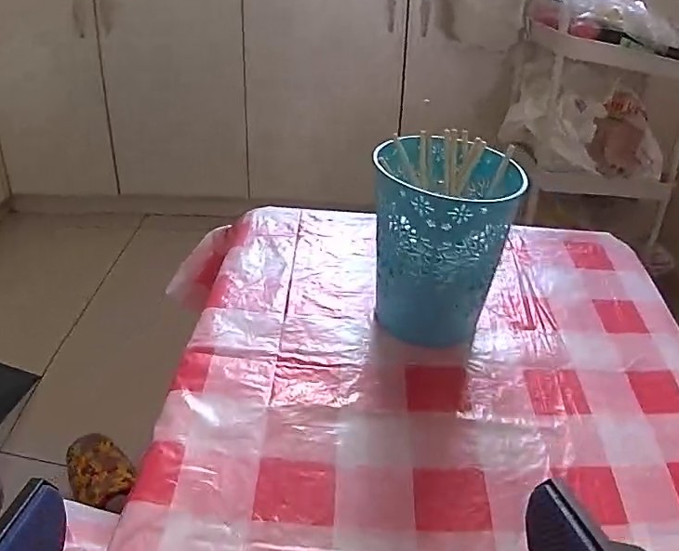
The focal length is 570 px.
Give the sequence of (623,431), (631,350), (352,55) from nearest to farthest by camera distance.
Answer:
1. (623,431)
2. (631,350)
3. (352,55)

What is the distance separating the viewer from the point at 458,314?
0.501 metres

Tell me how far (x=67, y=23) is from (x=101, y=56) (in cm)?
13.1

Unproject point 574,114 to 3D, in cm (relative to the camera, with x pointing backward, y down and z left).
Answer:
(-105.9, -33.0, -47.6)

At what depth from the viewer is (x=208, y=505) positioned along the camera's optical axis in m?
0.361

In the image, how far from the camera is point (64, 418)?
952mm

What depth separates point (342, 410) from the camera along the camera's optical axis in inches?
17.69

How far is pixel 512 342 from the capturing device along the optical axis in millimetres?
533

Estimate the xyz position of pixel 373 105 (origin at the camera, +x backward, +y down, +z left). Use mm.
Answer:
(-1332, -409, -85)

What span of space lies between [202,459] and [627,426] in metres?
0.357

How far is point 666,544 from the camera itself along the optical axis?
341mm

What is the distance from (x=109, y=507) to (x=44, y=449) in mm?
262

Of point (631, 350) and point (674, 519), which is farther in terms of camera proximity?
point (631, 350)

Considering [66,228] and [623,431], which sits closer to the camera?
[623,431]

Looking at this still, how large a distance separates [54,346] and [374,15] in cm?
101.7

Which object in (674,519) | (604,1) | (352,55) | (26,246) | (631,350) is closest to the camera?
(674,519)

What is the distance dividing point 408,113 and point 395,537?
3.740 feet

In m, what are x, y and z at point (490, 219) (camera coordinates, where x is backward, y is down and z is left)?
(-0.440, -0.045, -0.119)

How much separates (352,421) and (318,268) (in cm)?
21.5

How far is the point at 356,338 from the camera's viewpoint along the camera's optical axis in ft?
1.724

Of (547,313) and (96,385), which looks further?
(96,385)

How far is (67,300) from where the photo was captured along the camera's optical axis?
1236 mm

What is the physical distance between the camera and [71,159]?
1450 millimetres
